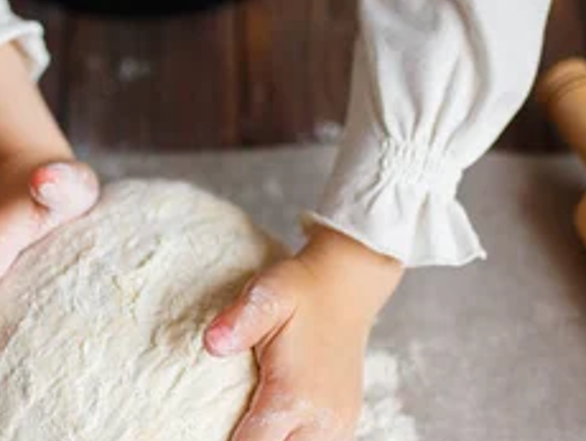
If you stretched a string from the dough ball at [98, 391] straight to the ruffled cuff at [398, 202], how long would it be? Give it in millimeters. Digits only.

150

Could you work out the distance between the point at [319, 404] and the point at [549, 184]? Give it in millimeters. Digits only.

220

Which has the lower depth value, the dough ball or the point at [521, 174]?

dough ball

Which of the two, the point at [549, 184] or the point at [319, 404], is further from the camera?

point at [549, 184]

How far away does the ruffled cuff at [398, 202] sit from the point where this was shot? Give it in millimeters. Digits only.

766

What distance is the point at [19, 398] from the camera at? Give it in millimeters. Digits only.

755

